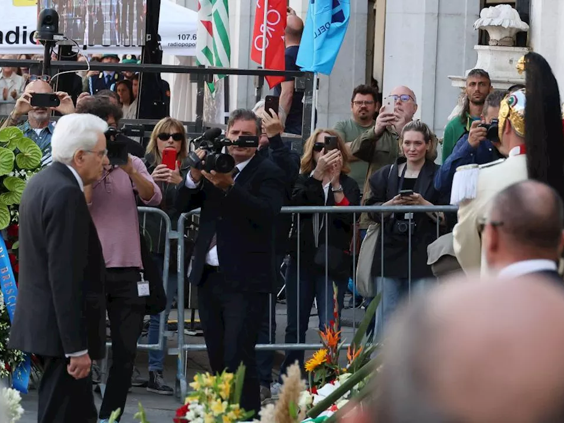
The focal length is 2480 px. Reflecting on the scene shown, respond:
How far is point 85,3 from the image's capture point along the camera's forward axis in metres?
24.4

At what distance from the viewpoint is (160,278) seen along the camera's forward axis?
1351 cm

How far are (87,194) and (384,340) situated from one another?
9.63 m

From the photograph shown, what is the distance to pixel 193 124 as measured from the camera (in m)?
21.4

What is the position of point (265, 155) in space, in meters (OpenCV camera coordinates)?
(-0.11, -0.36, 15.72)

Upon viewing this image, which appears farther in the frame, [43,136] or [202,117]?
[202,117]

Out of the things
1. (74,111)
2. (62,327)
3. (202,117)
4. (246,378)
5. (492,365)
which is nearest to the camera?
(492,365)

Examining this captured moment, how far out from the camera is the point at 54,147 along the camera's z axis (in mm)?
11026

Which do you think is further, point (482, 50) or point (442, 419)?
point (482, 50)

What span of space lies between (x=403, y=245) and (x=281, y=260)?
1.32 meters

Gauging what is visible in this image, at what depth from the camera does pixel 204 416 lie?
6.58 meters

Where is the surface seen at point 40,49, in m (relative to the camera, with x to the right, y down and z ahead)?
(-2.87, -1.92, 29.44)

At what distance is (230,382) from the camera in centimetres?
673

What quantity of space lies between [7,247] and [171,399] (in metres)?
1.54

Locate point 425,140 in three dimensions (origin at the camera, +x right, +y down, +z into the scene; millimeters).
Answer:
(936, -463, 16226)

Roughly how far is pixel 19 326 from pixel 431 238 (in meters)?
5.47

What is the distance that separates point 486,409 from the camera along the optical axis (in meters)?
2.77

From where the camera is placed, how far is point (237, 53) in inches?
1447

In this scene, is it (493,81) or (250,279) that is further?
(493,81)

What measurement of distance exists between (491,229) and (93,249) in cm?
529

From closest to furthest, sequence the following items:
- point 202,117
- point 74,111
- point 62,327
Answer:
point 62,327 → point 74,111 → point 202,117

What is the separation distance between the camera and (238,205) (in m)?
12.9

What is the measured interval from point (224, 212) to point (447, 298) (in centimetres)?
1019
